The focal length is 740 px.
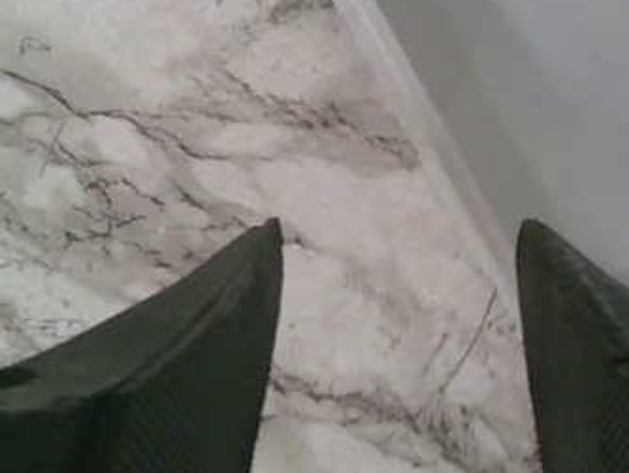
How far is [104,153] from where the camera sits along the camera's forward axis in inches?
10.18

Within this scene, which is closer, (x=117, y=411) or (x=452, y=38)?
(x=117, y=411)

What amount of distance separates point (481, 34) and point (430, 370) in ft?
0.421

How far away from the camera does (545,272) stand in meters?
0.118

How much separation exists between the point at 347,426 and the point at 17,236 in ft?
0.433

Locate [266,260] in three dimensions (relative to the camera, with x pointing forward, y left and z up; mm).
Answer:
(143, 9, -4)

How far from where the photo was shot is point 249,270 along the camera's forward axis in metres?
0.126

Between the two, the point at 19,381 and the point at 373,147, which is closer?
the point at 19,381

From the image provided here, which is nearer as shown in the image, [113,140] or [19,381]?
[19,381]

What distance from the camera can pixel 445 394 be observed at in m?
0.285

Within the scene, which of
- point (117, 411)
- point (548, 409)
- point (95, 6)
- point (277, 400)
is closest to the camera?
point (117, 411)

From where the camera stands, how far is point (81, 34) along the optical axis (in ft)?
0.831

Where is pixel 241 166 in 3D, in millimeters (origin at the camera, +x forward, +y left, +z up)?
(265, 25, 25)

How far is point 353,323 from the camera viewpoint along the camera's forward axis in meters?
0.277

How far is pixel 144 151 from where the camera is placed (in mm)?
260

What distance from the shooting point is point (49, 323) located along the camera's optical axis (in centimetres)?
26.3

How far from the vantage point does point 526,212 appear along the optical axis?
0.279 meters

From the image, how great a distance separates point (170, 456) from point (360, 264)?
0.620 feet

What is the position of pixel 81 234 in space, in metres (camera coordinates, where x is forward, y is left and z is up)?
(0.261, 0.077, 0.001)

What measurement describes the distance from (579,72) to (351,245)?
11.2 cm

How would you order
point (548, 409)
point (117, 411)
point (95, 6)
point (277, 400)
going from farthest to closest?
point (277, 400) > point (95, 6) > point (548, 409) > point (117, 411)

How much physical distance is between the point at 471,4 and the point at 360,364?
0.140m

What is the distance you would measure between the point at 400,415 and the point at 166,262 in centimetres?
10.2
